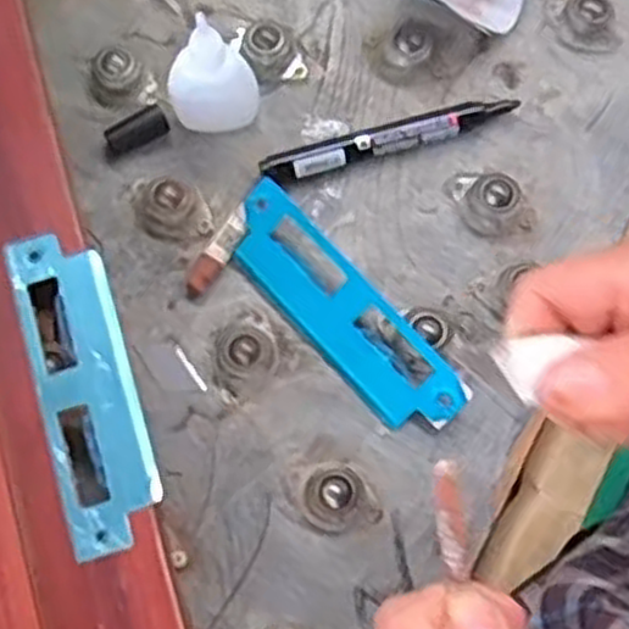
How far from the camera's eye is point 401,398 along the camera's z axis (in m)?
0.43

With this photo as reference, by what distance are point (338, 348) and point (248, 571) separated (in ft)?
0.36

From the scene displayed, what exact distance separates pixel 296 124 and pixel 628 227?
0.583ft

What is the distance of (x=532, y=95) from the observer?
0.48 metres

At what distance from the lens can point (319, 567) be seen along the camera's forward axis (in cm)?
41.4

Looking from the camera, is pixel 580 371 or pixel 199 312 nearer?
pixel 580 371

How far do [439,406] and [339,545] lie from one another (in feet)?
0.26

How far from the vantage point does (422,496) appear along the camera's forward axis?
16.50 inches

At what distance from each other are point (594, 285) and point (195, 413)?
0.24 meters

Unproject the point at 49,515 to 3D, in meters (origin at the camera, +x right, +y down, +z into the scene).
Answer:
(-0.109, 0.082, 0.376)

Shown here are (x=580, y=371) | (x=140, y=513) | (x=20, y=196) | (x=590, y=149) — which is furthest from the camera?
(x=590, y=149)

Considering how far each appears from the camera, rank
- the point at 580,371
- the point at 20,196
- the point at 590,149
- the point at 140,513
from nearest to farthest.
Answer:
the point at 580,371
the point at 140,513
the point at 20,196
the point at 590,149

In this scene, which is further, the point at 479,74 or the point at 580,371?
the point at 479,74

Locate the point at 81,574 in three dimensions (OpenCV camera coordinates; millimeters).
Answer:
(-94, 105, 370)

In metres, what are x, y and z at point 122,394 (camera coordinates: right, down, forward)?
(-0.083, 0.035, 0.397)

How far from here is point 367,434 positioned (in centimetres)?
42.9

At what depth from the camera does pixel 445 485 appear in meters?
0.23

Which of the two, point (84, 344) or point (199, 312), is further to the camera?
point (199, 312)

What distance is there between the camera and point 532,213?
0.46m

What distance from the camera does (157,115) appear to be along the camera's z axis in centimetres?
46.7

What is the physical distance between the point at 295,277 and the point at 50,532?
6.31 inches

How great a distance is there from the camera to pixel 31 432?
1.265ft

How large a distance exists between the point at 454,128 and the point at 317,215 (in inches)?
3.21
